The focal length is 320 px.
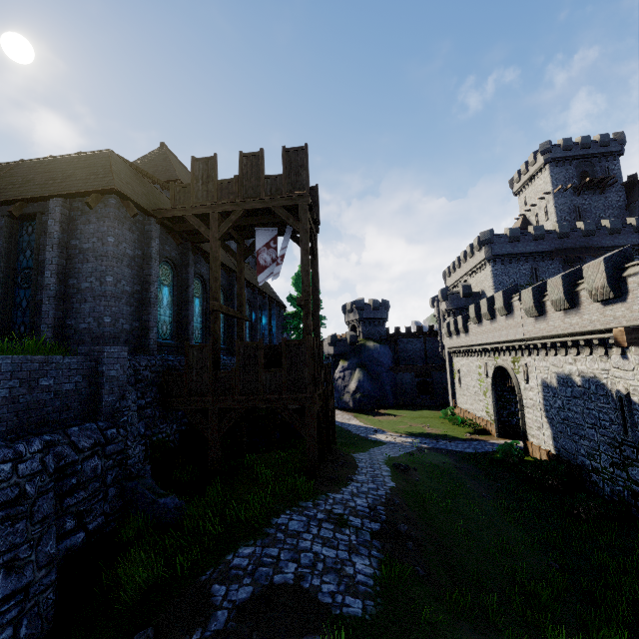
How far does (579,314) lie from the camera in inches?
653

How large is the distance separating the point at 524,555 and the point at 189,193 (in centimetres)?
1894

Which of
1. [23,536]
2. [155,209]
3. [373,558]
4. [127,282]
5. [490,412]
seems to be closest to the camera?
[23,536]

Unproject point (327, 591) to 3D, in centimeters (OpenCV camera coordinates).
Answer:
(17, 549, 645)

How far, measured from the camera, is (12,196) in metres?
12.1

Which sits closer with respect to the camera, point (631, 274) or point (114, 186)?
point (114, 186)

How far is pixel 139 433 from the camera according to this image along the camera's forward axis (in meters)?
10.6

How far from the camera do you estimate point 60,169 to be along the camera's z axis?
13297 millimetres

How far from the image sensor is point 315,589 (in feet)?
21.3

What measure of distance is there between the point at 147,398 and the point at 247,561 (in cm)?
724

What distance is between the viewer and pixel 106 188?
37.5 ft

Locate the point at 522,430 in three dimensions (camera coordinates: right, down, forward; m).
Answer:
(15.10, 8.28, 23.75)

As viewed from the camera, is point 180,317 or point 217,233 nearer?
point 217,233

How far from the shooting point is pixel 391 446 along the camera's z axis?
26312 millimetres

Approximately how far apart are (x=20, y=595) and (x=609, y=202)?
6716cm

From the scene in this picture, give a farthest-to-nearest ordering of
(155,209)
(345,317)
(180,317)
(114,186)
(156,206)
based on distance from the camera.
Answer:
(345,317)
(180,317)
(156,206)
(155,209)
(114,186)

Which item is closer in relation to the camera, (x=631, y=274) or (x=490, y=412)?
(x=631, y=274)

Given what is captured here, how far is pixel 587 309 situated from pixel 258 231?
16835 millimetres

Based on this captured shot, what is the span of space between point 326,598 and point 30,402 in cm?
813

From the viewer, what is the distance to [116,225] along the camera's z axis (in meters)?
12.1

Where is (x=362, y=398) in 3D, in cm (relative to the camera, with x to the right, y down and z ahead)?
(634, 1158, 4662)

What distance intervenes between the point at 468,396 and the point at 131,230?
3580 cm

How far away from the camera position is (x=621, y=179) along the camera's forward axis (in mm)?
47156
